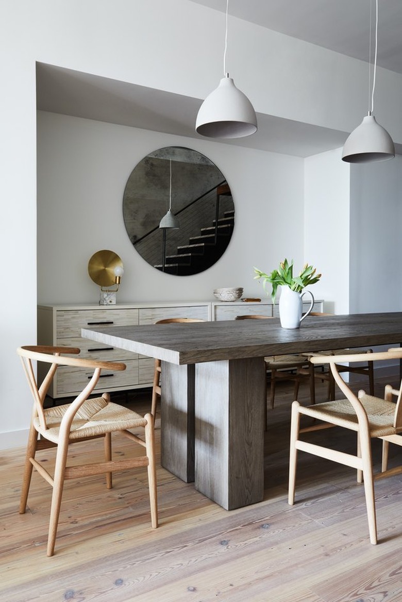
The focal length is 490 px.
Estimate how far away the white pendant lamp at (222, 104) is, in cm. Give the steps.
Endpoints: (195, 122), (257, 122)
Real size ≈ 29.7 cm
Size in the image = 257 - 195 = 62 px
Depth = focal length · real size / size in the image = 490 · 29.7 / 62 = 234.7 cm
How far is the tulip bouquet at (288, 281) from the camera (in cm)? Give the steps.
Endpoints: (255, 269), (321, 276)
Real size ≈ 34.9 cm
Size in the image = √((321 - 255)² + (276 - 269)²) = 66 px
Depth = focal length · real size / size in the image = 490 · 34.9 / 66 = 259.1 cm
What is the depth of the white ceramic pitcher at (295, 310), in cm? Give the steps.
Endpoints: (287, 286), (287, 329)
Real size ≈ 23.5 cm
Size in the image = 329 - 286 = 43 px
Depth = focal length · real size / size in the image = 490 · 23.5 / 43 = 267.8 cm
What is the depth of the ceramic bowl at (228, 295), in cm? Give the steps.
Endpoints: (213, 294), (242, 294)
Real size ≈ 26.9 cm
Size in the image = 242 - 213 = 29 px
Depth = focal length · real size / size in the image = 490 · 26.9 / 29 = 454.5 cm
